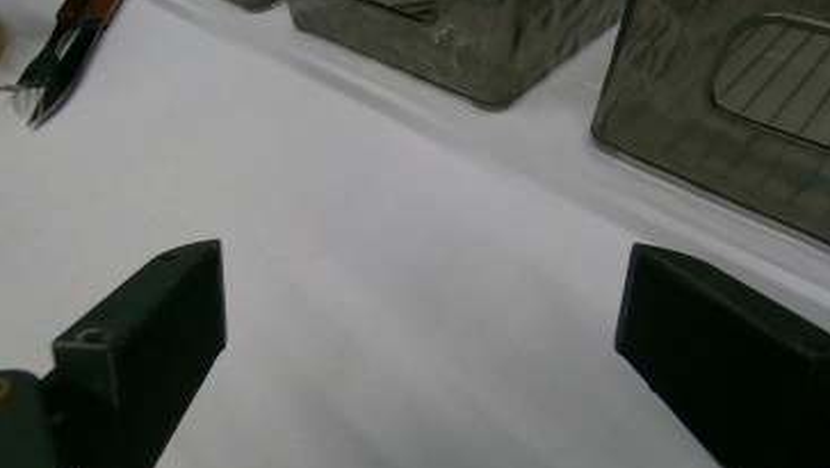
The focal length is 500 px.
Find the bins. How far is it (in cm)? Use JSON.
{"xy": [459, 23], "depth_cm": 20.3}
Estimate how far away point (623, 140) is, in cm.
18.5
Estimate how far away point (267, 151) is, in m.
0.21
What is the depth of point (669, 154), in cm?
17.5
